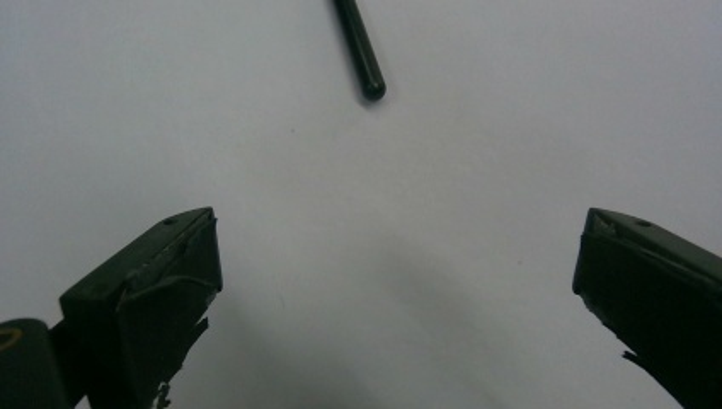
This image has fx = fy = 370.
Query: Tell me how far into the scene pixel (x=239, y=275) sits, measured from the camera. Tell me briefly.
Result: The camera is 6.4 inches from pixel (x=239, y=275).
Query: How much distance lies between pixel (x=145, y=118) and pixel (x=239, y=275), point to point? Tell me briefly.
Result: The distance is about 3.6 inches.
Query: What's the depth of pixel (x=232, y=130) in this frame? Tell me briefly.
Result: Maybe 7.1 inches.
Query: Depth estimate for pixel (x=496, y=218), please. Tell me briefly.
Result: Around 6.7 inches.
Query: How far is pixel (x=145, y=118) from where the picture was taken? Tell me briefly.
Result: It's about 7.1 inches away.
